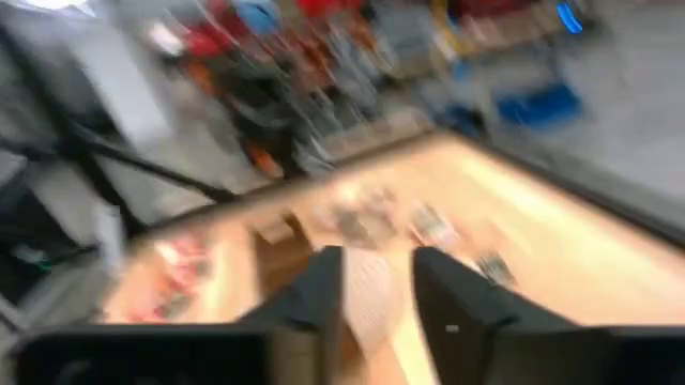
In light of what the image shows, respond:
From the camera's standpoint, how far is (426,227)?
434 mm

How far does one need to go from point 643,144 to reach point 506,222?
71.19 inches

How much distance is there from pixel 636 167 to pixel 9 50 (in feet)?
6.95

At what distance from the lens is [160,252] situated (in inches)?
22.53

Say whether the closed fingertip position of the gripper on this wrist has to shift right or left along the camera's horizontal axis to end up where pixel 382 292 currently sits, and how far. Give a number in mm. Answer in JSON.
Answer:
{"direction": "right", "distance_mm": 30}

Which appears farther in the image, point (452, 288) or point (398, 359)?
point (398, 359)

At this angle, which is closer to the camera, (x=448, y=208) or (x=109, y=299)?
(x=448, y=208)

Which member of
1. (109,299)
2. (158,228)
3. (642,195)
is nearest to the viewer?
(642,195)

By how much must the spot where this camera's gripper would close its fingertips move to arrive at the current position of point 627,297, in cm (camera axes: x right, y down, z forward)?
(22.8, 6.9, 17.9)

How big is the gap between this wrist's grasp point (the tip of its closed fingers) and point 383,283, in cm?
28.3

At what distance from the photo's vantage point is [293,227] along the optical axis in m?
0.46

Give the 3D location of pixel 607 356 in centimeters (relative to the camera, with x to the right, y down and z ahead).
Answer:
(2.8, 1.7, 3.7)

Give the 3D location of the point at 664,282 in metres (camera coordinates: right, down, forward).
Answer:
(0.270, 0.075, 0.290)

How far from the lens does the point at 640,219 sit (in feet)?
1.14

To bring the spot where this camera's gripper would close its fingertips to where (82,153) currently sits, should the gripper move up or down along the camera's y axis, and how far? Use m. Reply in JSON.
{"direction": "up", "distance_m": 0.095}

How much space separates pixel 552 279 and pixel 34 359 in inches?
14.71

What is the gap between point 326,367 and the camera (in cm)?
7.2

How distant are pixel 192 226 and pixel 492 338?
63.4 centimetres

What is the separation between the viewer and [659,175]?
1463mm

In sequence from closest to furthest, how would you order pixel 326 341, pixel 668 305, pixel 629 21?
pixel 326 341 → pixel 668 305 → pixel 629 21

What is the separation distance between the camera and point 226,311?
1.349 feet

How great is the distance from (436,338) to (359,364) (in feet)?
0.83

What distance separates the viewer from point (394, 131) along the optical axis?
2.257ft

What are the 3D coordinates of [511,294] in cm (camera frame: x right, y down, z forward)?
(3.4, 2.0, 6.9)

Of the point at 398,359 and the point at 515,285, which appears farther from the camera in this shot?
the point at 515,285

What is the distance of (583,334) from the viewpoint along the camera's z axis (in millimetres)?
39

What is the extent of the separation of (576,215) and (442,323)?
1.250ft
